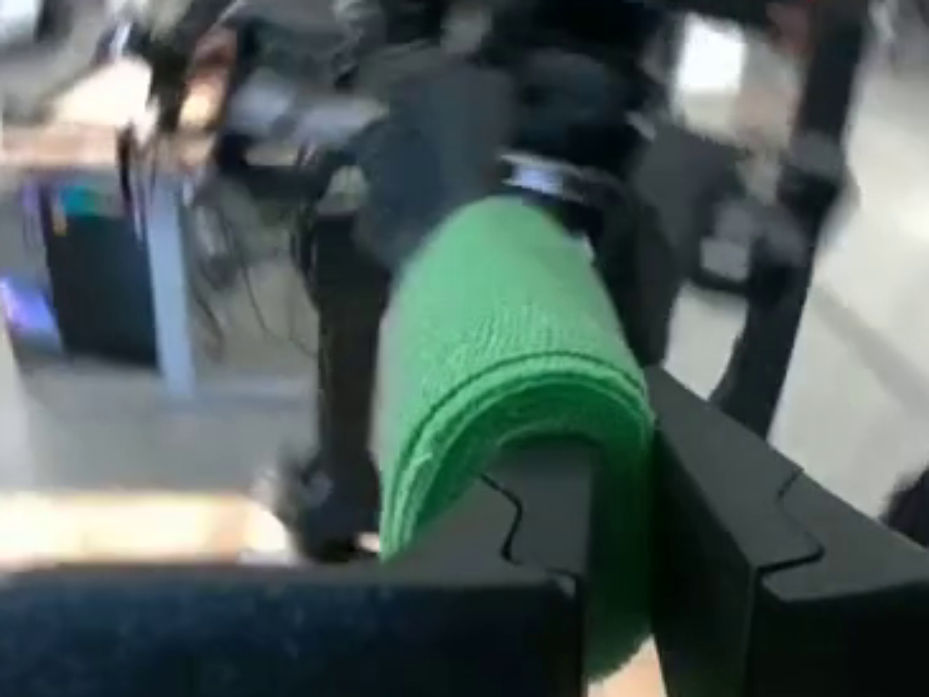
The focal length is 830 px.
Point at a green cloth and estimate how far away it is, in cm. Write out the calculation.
Position in the image: (507, 362)
Edges: (381, 433), (651, 440)
Span in pixels = √((651 − 381)² + (440 − 433)²) = 270 px
Physical span ≈ 3.0 cm
Distance from the camera = focal length × physical span ÷ span in pixels = 830 × 3.0 ÷ 270 = 9.2 cm
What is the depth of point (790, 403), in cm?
257.9
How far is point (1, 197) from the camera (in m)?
2.186
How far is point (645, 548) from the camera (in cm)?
8.7
